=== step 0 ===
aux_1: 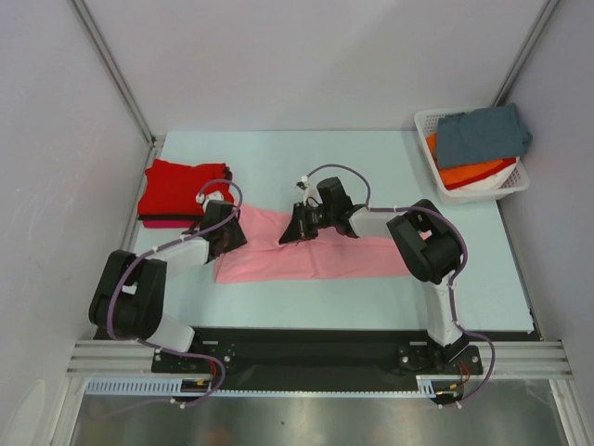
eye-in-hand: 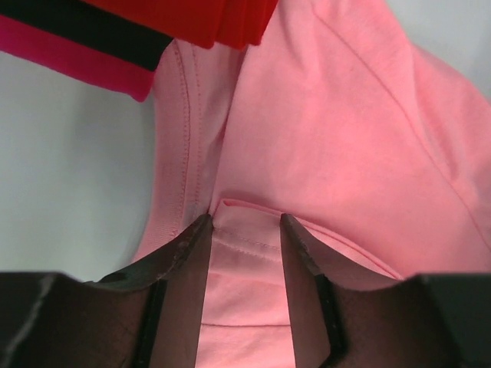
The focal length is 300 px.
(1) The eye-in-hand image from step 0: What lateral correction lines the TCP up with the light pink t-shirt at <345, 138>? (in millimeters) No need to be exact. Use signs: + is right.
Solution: 53
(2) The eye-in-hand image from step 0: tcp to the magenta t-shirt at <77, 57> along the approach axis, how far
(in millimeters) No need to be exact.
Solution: 15
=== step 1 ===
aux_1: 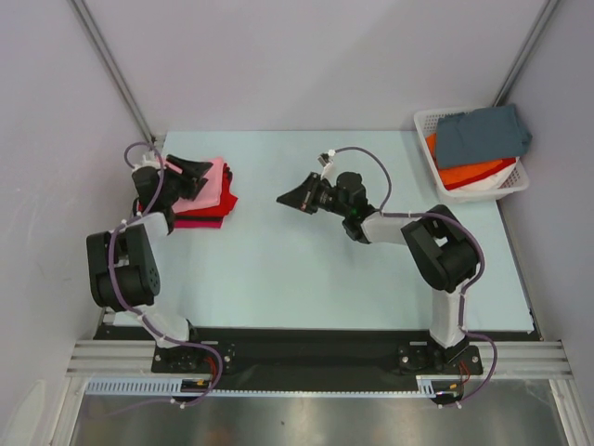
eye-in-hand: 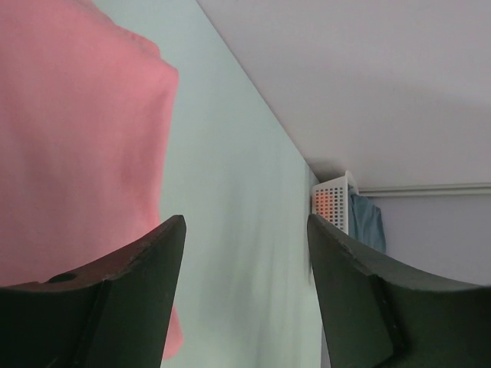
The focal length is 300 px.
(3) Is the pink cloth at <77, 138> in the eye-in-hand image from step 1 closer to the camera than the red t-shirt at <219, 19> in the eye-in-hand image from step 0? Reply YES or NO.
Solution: NO
